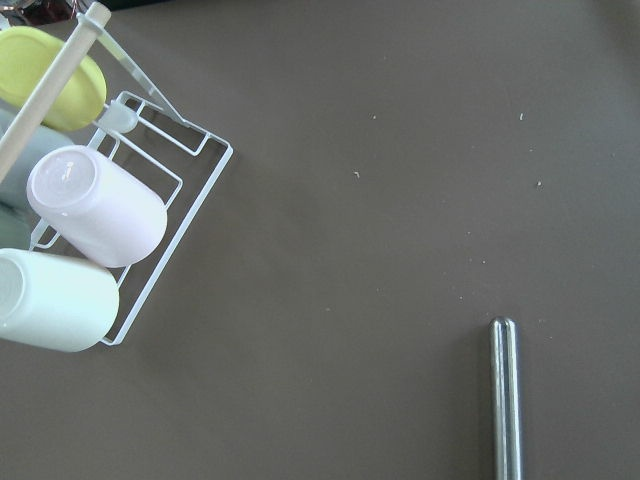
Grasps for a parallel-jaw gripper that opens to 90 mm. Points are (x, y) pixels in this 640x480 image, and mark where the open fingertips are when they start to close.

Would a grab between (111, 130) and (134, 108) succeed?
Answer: No

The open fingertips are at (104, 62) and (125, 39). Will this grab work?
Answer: Yes

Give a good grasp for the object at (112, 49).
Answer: [[116, 78], [144, 47]]

